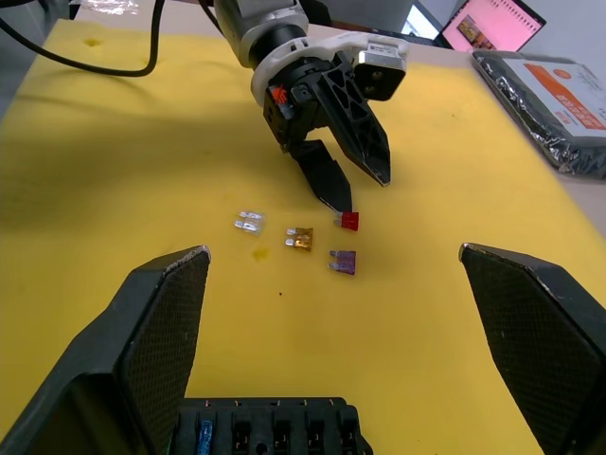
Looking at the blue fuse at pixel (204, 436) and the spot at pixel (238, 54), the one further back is the spot at pixel (238, 54).
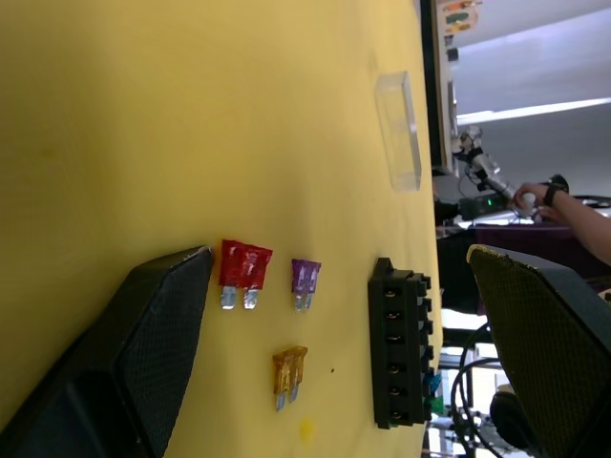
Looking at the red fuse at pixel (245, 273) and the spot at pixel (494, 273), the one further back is the red fuse at pixel (245, 273).
